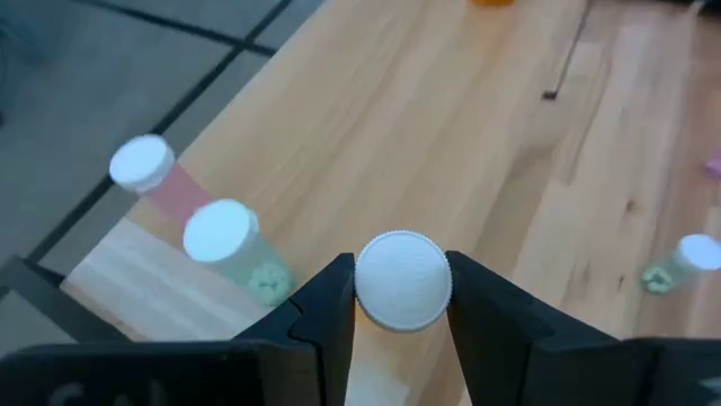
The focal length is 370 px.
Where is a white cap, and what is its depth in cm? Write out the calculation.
Position in the image: (403, 283)
Endpoints: (403, 231), (403, 332)
Size in pixels = 332 - 231 = 101 px
Real size ≈ 2.6 cm
Distance from the camera = focal length · real size / size in pixels = 370 · 2.6 / 101 = 9.5 cm
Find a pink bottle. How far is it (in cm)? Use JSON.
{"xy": [147, 173], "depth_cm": 15.8}
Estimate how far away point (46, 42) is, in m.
2.326
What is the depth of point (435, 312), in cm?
9.1
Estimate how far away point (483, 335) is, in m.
0.077
